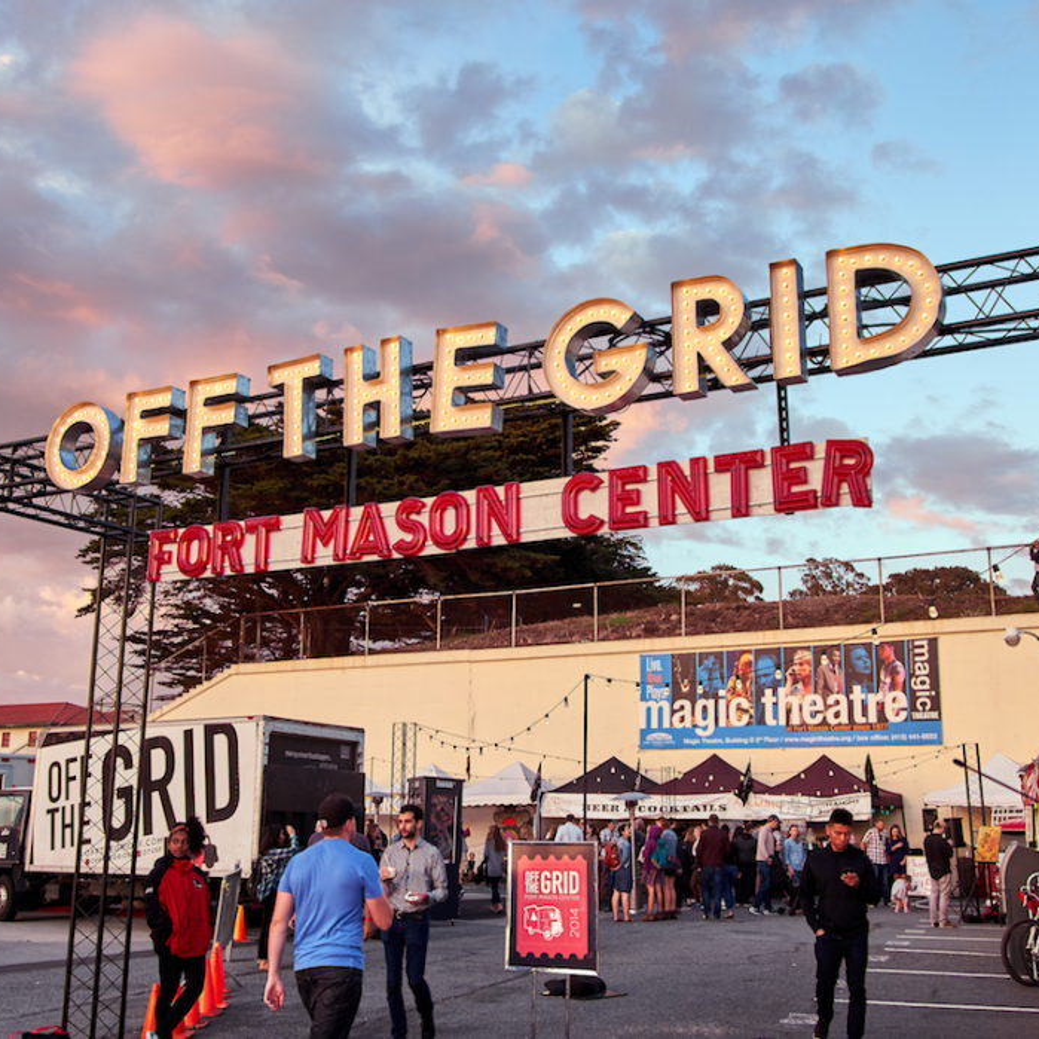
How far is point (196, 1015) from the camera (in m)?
9.49
